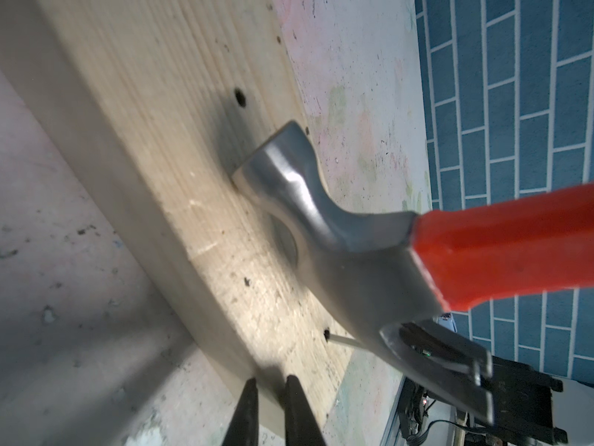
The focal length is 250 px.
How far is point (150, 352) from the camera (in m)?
0.10
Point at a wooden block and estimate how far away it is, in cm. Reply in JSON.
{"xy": [156, 89], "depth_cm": 6.2}
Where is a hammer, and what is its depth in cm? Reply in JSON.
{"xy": [485, 245], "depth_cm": 5.5}
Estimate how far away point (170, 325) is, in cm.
10.1
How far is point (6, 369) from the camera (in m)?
0.07
